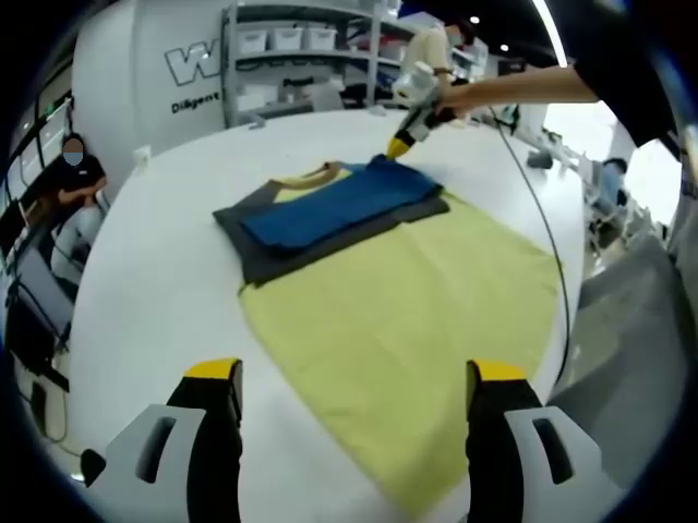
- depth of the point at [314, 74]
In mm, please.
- Looks like 2103 mm.
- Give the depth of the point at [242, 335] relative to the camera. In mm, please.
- 178 mm from the camera.
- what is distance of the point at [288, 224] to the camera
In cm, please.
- It's roughly 26.7 cm from the lens.
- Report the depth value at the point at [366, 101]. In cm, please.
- That's 211.8 cm.
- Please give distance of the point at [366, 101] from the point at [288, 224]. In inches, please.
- About 100.1 in, straight-line.
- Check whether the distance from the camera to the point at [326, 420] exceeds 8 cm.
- yes
